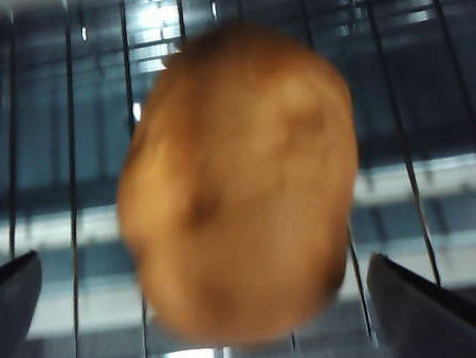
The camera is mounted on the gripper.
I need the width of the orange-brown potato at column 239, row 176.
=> It measures about 6.0 centimeters.
